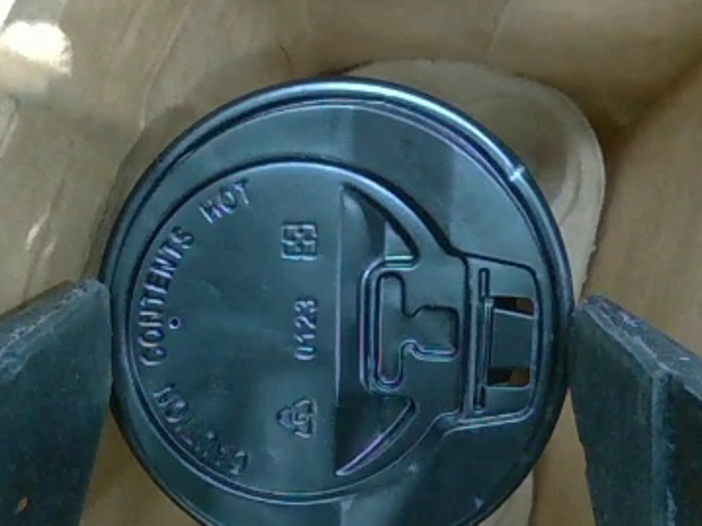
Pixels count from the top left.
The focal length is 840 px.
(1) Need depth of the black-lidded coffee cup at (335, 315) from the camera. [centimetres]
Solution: 14.4 centimetres.
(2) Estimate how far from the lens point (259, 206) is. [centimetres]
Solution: 14.4 centimetres.
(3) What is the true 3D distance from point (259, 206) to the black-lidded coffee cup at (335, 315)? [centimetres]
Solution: 2.3 centimetres.
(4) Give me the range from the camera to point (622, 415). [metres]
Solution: 0.113 metres.
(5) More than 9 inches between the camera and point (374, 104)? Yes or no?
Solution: No.
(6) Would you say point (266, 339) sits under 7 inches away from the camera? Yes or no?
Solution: Yes.
